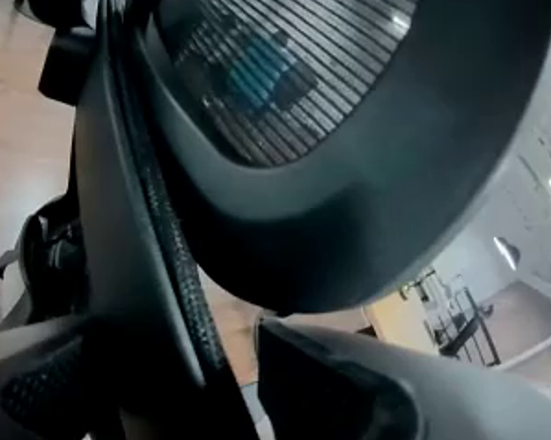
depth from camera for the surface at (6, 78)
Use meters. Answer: 0.98 m
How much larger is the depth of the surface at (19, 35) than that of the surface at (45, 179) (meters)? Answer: 0.15 m
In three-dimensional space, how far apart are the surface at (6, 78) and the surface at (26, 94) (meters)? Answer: 0.19 m
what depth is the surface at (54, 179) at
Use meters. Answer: 1.04 m
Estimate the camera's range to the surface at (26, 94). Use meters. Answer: 1.07 m
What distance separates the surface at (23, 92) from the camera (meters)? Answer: 1.05 m
